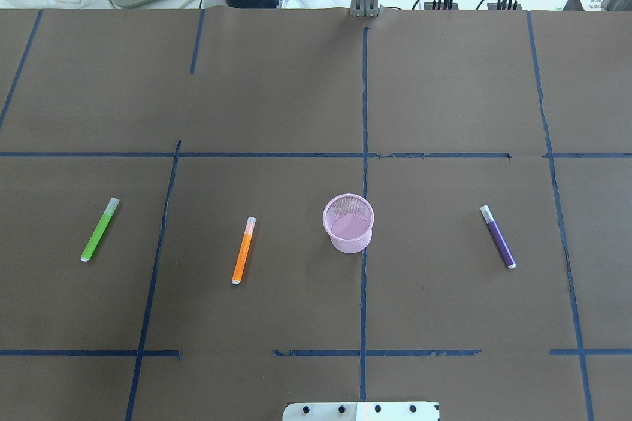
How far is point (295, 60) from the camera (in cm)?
98.3
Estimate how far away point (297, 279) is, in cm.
80.1
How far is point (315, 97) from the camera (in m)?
0.94
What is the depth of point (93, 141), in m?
0.90
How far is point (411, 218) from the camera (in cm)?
85.1
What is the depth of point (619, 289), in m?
0.80
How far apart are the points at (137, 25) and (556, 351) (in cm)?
117.8
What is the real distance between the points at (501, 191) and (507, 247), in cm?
11.9
